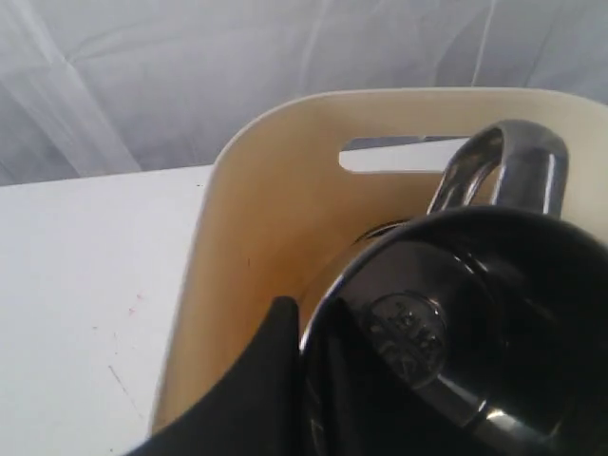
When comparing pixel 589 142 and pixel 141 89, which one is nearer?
pixel 589 142

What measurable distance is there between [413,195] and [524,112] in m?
0.069

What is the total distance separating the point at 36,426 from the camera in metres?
0.274

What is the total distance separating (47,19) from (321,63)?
0.209 m

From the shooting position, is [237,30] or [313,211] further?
[237,30]

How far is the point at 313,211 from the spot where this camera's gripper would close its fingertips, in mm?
133

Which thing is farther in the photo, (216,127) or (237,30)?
(216,127)

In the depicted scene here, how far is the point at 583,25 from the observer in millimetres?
371

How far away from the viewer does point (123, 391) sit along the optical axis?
28.2 cm

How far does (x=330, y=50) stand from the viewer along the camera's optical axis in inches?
15.20

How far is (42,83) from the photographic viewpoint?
0.389 meters

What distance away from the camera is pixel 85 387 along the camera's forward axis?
0.285 m

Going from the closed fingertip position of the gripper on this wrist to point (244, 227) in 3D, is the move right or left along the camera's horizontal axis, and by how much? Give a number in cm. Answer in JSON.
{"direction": "left", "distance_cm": 2.7}

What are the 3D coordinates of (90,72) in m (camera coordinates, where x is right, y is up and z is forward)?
(-0.172, 0.109, 0.385)

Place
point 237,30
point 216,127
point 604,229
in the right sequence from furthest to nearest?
point 216,127
point 237,30
point 604,229

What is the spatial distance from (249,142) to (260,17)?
0.202 m

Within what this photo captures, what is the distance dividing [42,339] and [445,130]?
27.6 centimetres

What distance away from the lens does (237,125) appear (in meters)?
0.448

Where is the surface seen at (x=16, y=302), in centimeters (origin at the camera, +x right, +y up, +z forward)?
(-19.3, -6.5, 31.9)

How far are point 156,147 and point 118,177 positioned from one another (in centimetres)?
9.5

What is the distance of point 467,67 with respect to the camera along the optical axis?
0.408m

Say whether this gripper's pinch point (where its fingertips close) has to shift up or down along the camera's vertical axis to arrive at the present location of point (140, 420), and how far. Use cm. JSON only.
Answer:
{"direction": "down", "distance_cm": 9.1}

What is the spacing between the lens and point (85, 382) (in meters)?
0.286

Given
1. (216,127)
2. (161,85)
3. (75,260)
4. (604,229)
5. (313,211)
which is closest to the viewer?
(604,229)

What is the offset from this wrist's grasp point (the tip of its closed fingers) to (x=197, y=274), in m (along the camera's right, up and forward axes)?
(-0.038, 0.009, 0.041)

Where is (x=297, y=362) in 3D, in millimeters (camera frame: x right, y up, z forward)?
(-1, -29, 87)

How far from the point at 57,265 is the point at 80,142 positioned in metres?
0.158
